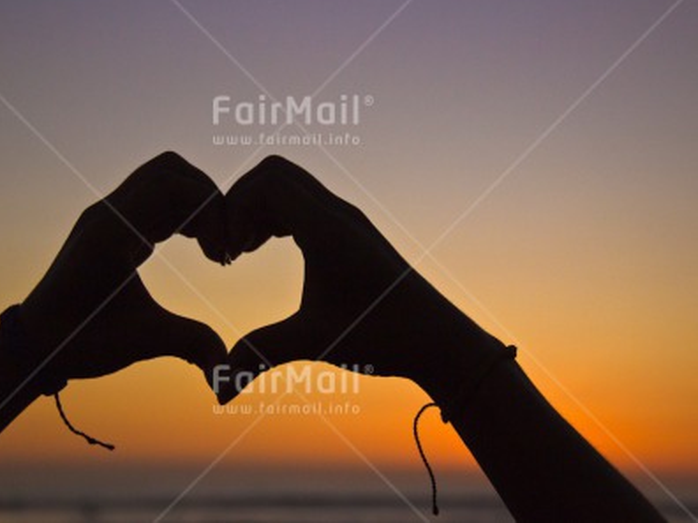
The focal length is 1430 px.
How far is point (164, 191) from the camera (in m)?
0.926
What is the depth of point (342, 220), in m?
0.913
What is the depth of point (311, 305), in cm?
95.7
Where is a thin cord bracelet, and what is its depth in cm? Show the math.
Location: (459, 409)
Edge pixels: (432, 509), (506, 346)
Apparent span = sqrt((506 - 432)**2 + (509 - 346)**2) = 179 px
Physical span ~ 11.1 cm
Depth = focal length * physical span / apparent span = 1430 * 11.1 / 179 = 88.7 cm
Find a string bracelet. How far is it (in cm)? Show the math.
Location: (37, 367)
Edge pixels: (0, 314), (108, 449)
Apparent span = sqrt((108 - 0)**2 + (449 - 314)**2) = 173 px
Physical span ~ 11.4 cm
Depth = focal length * physical span / apparent span = 1430 * 11.4 / 173 = 94.2 cm
